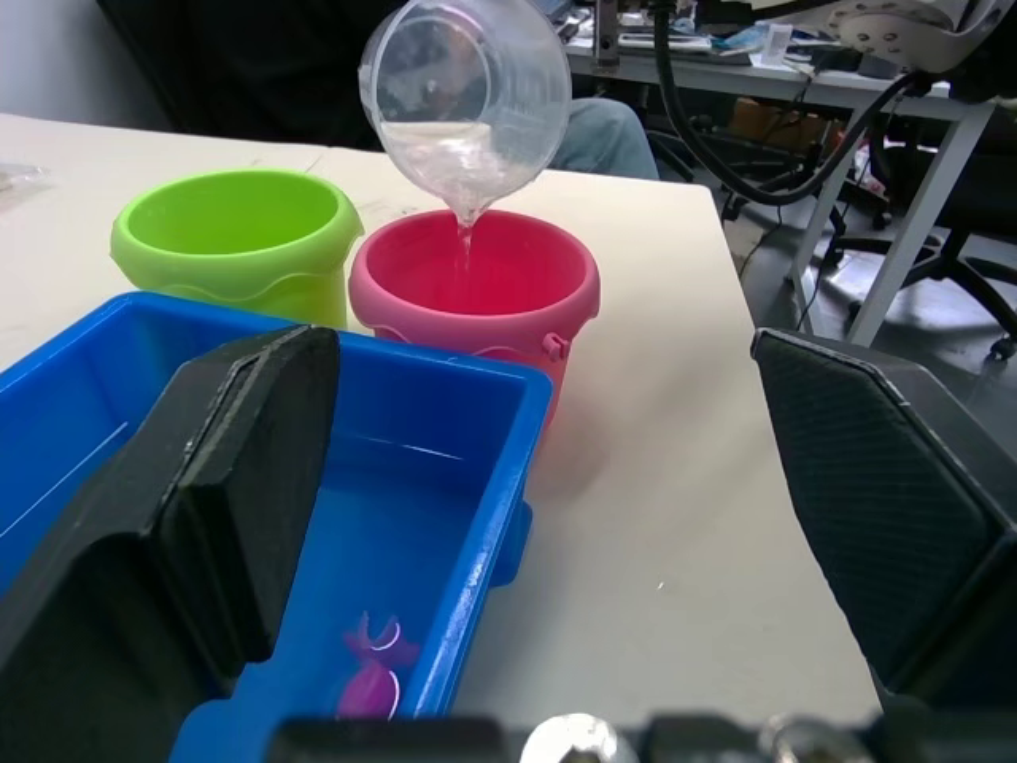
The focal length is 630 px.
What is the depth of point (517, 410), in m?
0.220
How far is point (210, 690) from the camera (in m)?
0.067
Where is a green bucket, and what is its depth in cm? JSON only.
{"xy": [224, 231], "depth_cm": 34.3}
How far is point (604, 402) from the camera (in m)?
0.350
